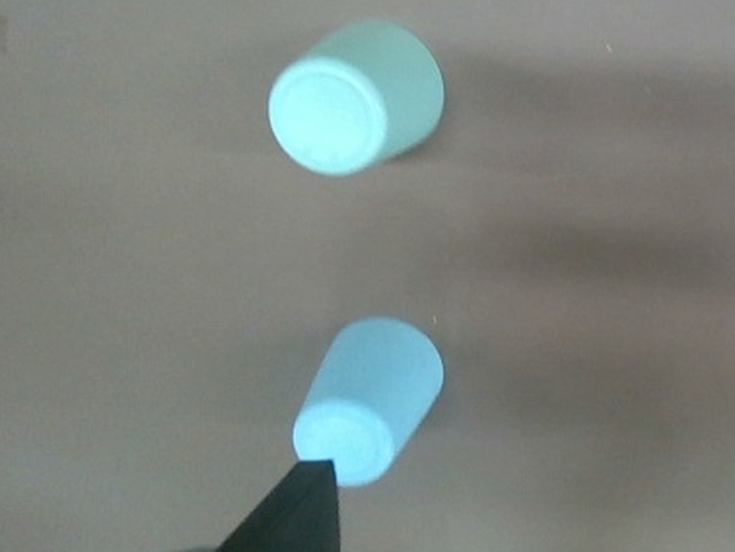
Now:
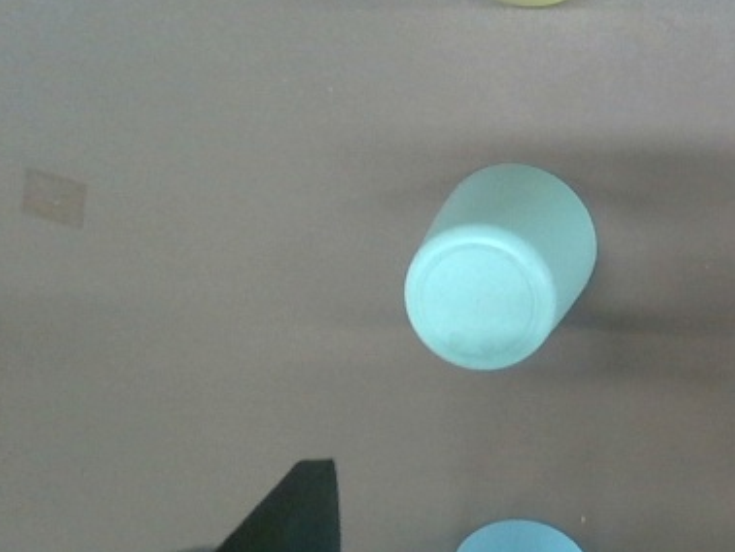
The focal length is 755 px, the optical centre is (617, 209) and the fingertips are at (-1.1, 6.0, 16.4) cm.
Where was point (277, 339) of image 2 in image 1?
[175, 157]
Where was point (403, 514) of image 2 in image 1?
[286, 309]
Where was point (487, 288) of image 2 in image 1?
[333, 108]
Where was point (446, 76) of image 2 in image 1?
out of view
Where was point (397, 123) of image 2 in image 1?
out of view
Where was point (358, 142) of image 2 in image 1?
out of view
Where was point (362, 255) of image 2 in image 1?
[249, 88]
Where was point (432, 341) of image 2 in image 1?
[290, 147]
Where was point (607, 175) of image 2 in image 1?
[456, 38]
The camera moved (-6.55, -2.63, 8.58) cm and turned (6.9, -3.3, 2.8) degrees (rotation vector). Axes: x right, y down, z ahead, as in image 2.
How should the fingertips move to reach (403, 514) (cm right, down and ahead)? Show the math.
In image 1: (286, 309)
Lens distortion: small
With the camera's turn undone = (286, 309) rotated by (-6.9, 3.3, -2.8) degrees = (337, 415)
Parallax in y = 415 − 514 = -99 px
Pixels from centre = 415 − 209 = 206 px
Depth = (focal length × move down − pixels from centre × move ahead) / parallax = (755 × (-2.63) − 206 × 8.58) / (-99) = (-1985.65 − 1767.48) / (-99) = -3753.13 / (-99) = 37.9 cm
Right of the camera ≈ -10.9 cm
Down from the camera ≈ 15.5 cm
Offset = (right, down, depth) − fingertips = (-10.9, 15.5, 37.9) − (-1.1, 6.0, 16.4) = (-9.8, 9.5, 21.5) cm
Between the fingers? no
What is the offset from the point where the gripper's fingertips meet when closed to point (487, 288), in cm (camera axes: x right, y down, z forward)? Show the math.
In image 1: (333, 108)
Lens distortion: small
With the camera's turn undone = (333, 108) rotated by (-6.9, 3.3, -2.8) degrees = (381, 213)
Parallax in x = 381 − 487 = -106 px
Pixels from centre = 381 − 617 = -236 px
Depth = (focal length × move right − pixels from centre × move ahead) / parallax = (755 × (-6.55) − (-236) × 8.58) / (-106) = (-4945.25 − (-2024.88)) / (-106) = -2920.37 / (-106) = 27.6 cm
Right of the camera = (x − centre x) × depth / focal length = (487 − 617) × 27.6 / 755 = -4.8 cm
Down from the camera = (y − centre y) × depth / focal length = (288 − 209) × 27.6 / 755 = 2.9 cm
Offset = (right, down, depth) − fingertips = (-4.8, 2.9, 27.6) − (-1.1, 6.0, 16.4) = (-3.7, -3.1, 11.2) cm
Between the fingers? no
